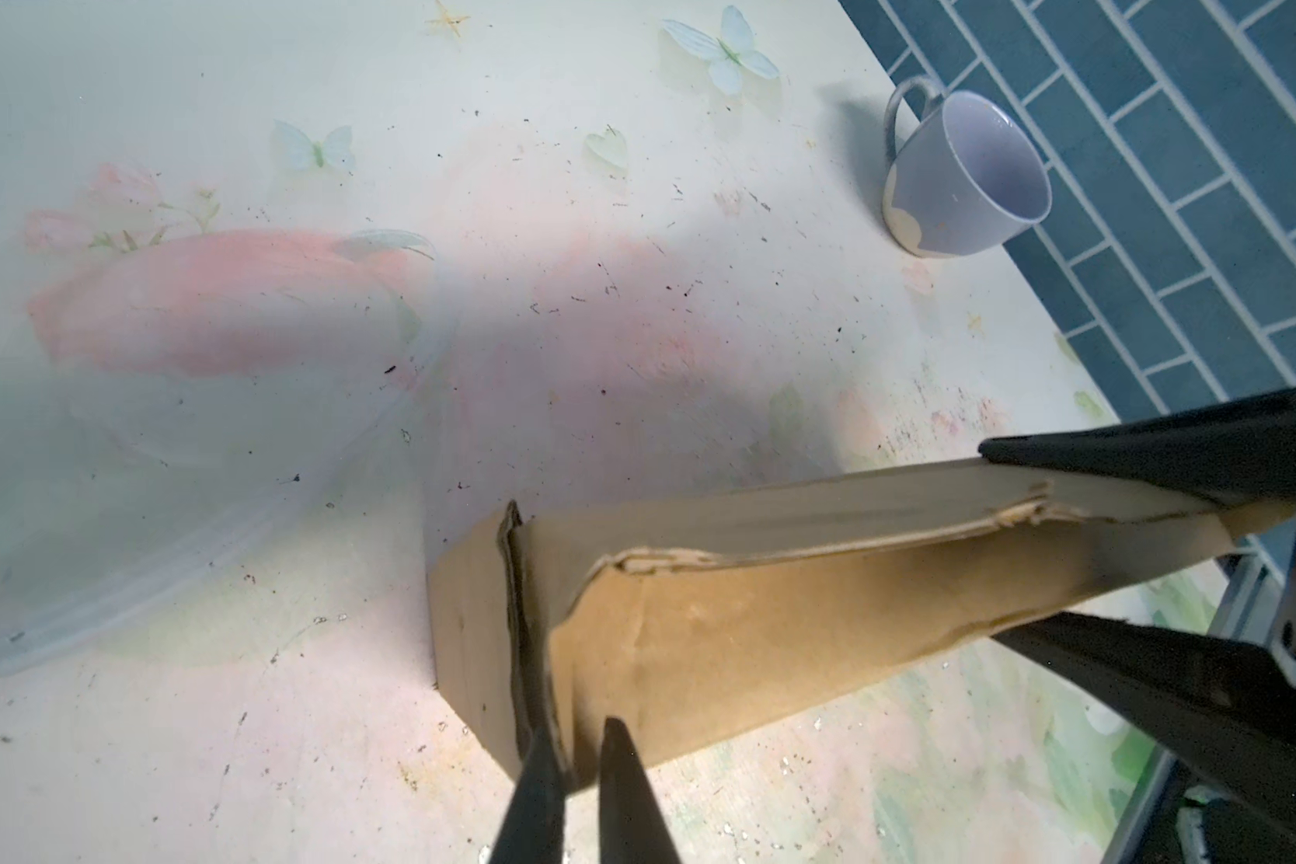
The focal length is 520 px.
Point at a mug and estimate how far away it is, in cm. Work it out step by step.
Location: (966, 179)
Edge pixels: (890, 165), (1044, 170)
Apparent size = √((1044 - 890)² + (170 - 165)²) = 154 px
Physical size ≈ 12.6 cm
Distance = focal length × physical size / apparent size = 520 × 12.6 / 154 = 42.5 cm
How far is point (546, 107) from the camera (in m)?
0.376
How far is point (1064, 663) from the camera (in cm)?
15.6
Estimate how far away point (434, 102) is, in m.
0.344
